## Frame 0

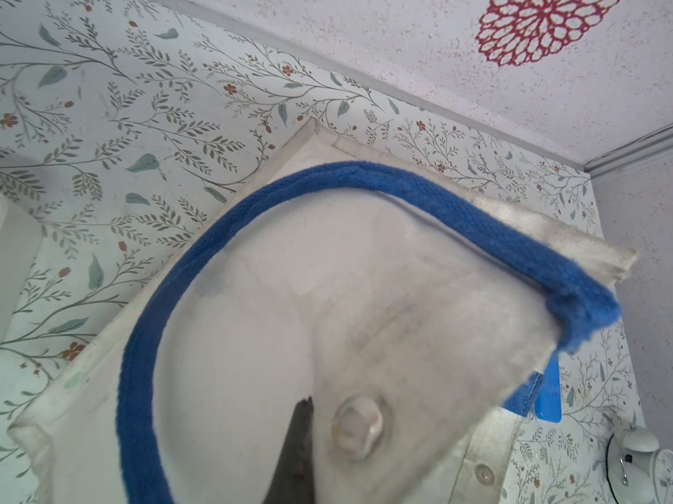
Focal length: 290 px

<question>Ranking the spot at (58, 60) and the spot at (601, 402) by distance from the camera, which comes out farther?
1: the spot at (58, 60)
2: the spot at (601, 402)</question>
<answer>2</answer>
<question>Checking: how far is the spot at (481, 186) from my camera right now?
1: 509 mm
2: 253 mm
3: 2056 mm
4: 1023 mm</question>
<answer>1</answer>
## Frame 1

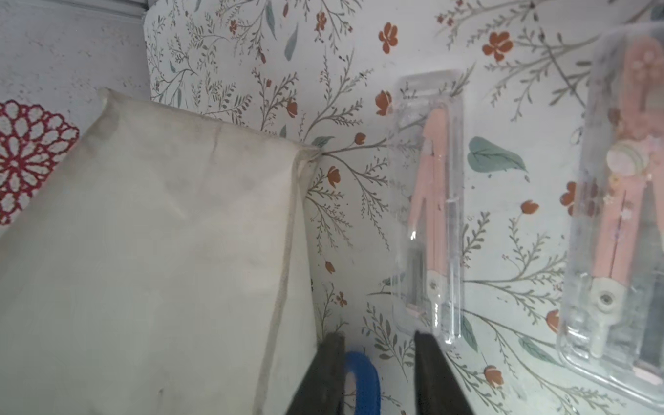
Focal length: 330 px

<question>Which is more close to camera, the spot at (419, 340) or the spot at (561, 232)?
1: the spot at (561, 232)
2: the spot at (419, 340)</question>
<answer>2</answer>
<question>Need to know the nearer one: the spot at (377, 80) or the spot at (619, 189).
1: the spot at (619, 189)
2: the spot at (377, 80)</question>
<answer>1</answer>
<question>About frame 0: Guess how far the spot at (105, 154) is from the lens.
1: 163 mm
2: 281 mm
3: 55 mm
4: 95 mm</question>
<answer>2</answer>
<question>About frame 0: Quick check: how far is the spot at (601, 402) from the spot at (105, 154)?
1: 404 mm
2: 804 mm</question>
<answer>2</answer>
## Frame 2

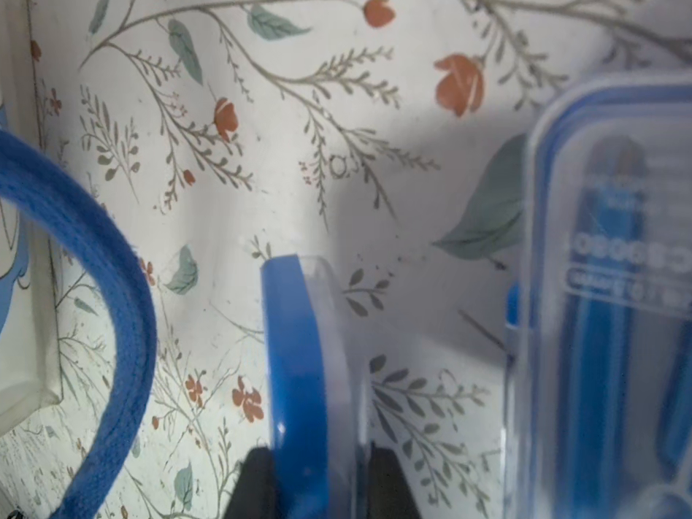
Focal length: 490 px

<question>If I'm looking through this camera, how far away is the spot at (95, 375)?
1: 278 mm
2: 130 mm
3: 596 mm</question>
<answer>1</answer>
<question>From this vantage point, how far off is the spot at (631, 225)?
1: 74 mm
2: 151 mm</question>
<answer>1</answer>
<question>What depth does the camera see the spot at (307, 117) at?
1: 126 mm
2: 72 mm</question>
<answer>1</answer>
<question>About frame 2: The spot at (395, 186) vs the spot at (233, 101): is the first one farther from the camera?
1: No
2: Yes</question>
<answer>1</answer>
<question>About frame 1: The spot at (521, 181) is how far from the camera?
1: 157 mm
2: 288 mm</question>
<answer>1</answer>
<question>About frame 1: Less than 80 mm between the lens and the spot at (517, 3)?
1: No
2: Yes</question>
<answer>1</answer>
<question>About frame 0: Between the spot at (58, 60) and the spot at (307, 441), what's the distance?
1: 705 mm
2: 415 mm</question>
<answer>2</answer>
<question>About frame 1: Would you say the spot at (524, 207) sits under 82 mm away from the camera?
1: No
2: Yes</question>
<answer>1</answer>
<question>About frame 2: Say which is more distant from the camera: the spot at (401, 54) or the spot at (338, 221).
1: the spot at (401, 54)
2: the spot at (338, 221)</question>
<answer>2</answer>
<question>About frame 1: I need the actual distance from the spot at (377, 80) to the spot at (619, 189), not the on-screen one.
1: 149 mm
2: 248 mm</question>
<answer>1</answer>
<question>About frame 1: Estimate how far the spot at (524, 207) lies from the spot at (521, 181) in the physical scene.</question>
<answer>12 mm.</answer>
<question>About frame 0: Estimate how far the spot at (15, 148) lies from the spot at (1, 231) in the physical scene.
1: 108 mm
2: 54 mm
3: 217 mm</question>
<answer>1</answer>
